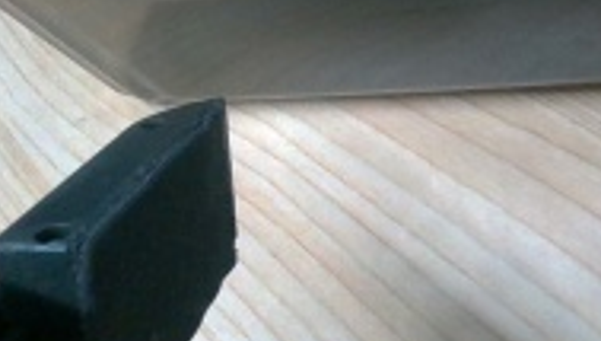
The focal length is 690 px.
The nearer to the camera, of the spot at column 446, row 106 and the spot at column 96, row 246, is the spot at column 96, row 246.
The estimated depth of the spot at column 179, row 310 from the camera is 85 mm.
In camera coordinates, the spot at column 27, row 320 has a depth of 70 mm.
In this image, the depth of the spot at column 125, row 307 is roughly 74 mm.
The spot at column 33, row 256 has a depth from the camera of 68 mm.
